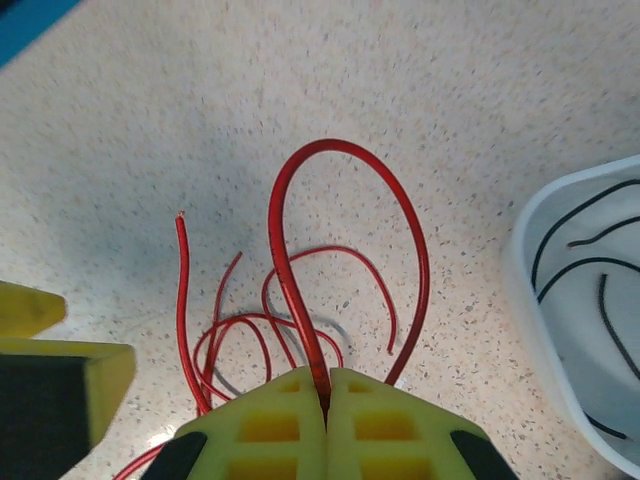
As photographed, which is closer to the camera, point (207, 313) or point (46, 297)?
point (46, 297)

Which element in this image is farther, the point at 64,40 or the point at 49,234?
the point at 64,40

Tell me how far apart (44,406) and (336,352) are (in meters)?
0.170

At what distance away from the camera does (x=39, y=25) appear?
1.280 ft

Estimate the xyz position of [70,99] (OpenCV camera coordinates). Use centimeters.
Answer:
(-22.9, -13.2, 35.4)

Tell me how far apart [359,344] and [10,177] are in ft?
1.090

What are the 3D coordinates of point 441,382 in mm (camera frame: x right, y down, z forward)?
(80, 92, 260)

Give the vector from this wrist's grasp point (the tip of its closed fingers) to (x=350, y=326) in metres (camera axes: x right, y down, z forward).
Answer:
(0.019, 0.023, 0.183)

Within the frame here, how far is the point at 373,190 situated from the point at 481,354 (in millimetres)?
139

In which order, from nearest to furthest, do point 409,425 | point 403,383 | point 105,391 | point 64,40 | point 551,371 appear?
1. point 409,425
2. point 105,391
3. point 551,371
4. point 403,383
5. point 64,40

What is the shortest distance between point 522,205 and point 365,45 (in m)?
0.186

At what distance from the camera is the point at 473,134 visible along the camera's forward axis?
0.302 metres

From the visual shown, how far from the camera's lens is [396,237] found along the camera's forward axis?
11.34 inches

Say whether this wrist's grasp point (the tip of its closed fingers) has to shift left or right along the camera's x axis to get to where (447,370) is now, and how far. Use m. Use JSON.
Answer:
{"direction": "right", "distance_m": 0.083}

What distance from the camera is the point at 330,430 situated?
6.4cm

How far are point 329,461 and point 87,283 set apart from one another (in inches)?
12.17

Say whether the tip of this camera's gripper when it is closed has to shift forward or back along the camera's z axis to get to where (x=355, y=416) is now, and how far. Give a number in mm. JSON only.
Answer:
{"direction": "back", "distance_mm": 23}

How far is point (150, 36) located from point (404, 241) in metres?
0.302

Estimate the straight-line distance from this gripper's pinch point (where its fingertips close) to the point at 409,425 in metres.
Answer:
0.028

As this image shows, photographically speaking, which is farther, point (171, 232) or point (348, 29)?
point (348, 29)

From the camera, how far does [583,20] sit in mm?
316

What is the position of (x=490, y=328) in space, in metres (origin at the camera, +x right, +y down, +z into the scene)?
(0.115, 0.057, 0.265)

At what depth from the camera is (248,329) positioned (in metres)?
0.283

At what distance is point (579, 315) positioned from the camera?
257 mm

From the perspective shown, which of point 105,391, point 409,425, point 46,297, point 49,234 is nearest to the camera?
point 409,425

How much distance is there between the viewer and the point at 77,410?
0.445ft

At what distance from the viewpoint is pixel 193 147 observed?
12.86 inches
